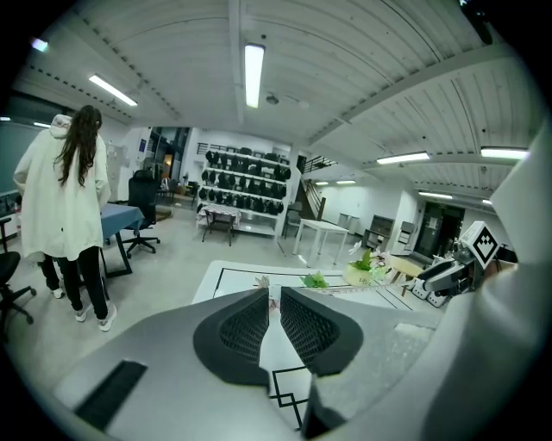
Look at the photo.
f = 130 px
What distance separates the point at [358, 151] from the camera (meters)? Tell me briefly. The camera sees the point at [358, 151] at a depth of 3.09 m.
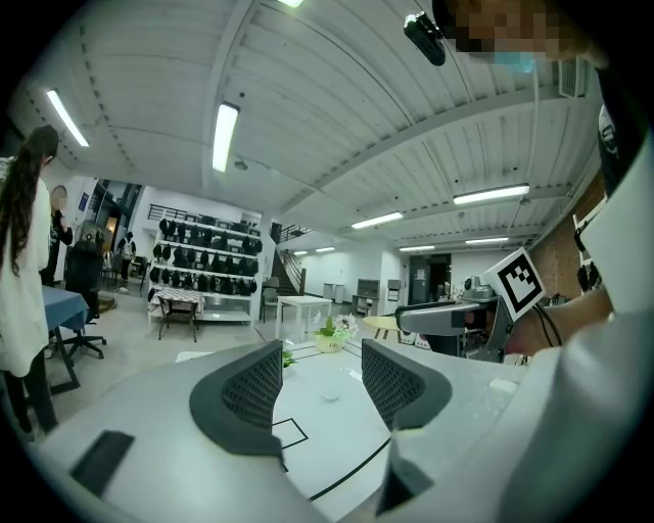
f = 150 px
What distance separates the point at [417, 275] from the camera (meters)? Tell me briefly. The camera sees the point at [417, 275] at a depth of 5.53 m.
